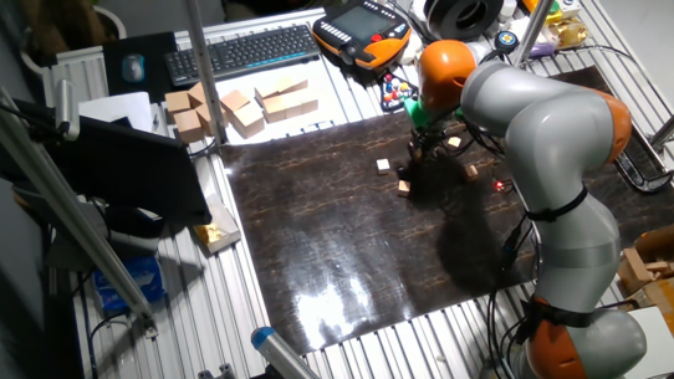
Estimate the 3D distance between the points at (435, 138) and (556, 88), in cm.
48.9
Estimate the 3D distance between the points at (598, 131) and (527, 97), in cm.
16.9
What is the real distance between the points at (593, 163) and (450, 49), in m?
0.43
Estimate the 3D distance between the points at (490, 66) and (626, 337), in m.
0.55
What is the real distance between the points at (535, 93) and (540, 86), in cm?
1.7
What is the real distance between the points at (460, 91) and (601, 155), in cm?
40.4
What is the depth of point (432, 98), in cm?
126.3
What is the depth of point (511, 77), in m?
1.03
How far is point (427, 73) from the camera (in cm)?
121.0
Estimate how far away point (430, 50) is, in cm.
119.1
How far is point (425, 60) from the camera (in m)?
1.20
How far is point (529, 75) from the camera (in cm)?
103.2
